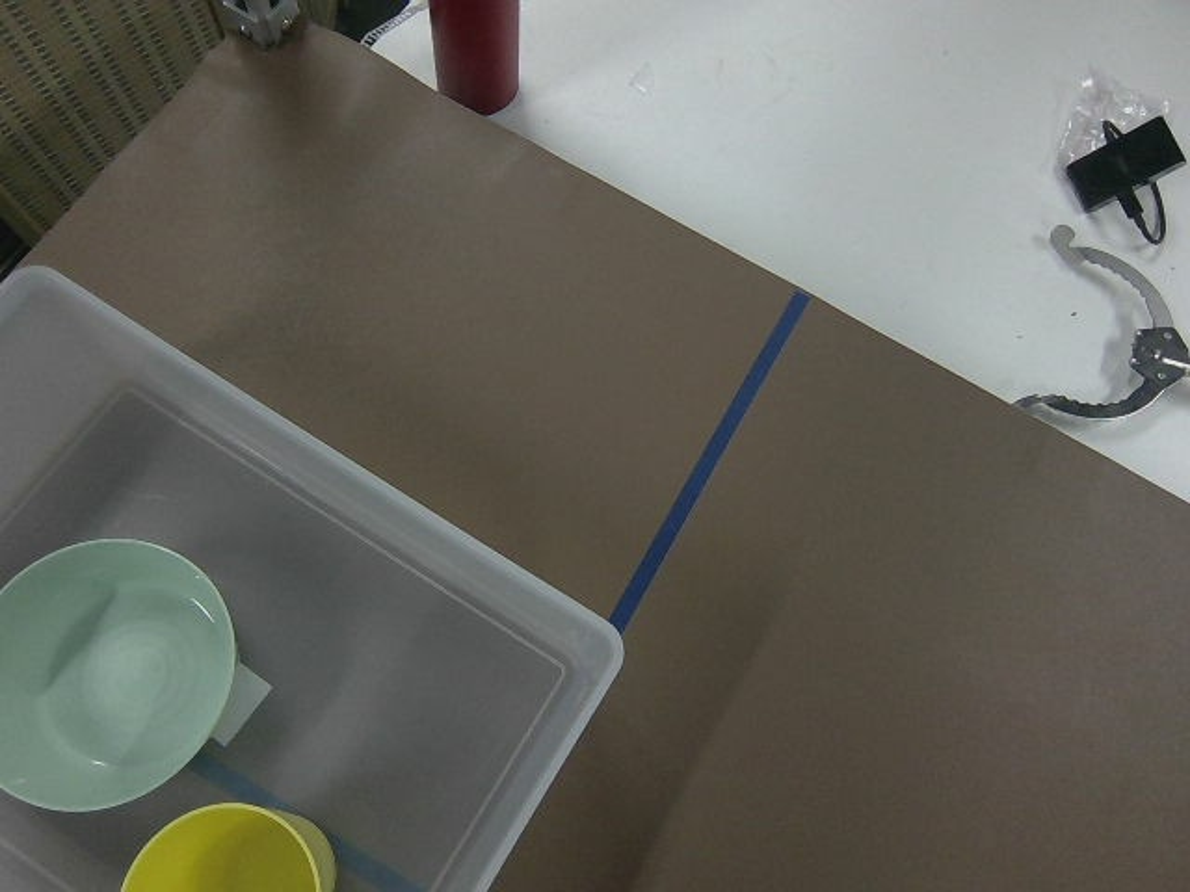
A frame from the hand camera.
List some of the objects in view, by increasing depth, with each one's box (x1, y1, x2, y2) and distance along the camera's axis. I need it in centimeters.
1. yellow cup: [123, 803, 335, 892]; 39.5 cm
2. light green bowl: [0, 541, 236, 812]; 42.9 cm
3. clear plastic bin: [0, 268, 623, 892]; 43.7 cm
4. dark red cylinder: [430, 0, 519, 115]; 59.8 cm
5. metal handcuff-like clamp: [1015, 225, 1190, 420]; 64.3 cm
6. black power adapter: [1065, 117, 1186, 243]; 67.7 cm
7. clear plastic bag: [1056, 69, 1170, 178]; 72.6 cm

